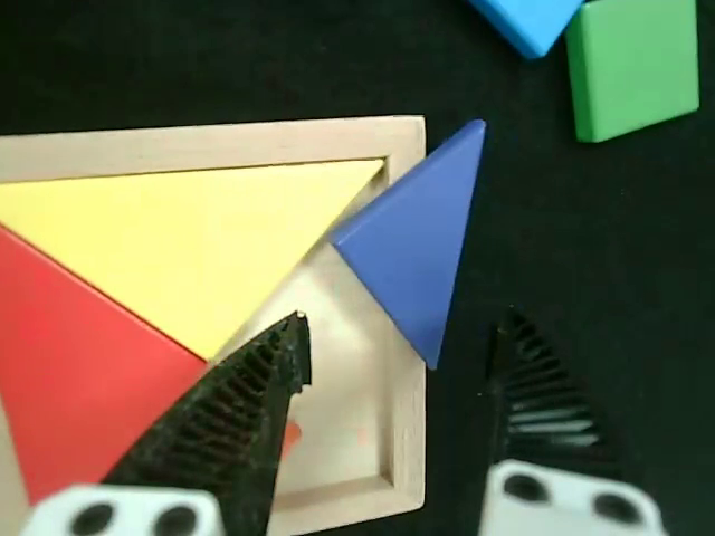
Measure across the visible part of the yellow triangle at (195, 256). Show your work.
Physical size ≈ 5.3 cm
Edge pixels: (190, 172), (202, 358)
Apparent size = √((202 - 190)² + (358 - 172)²) = 186 px
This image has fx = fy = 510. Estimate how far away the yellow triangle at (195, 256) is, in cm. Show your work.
Distance = focal length · physical size / apparent size = 510 · 5.3 / 186 = 14.5 cm
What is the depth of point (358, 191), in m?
0.145
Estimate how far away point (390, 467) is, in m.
0.181
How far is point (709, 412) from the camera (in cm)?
20.9
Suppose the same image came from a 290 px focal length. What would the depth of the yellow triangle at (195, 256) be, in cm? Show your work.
Distance = focal length · physical size / apparent size = 290 · 5.3 / 186 = 8.3 cm
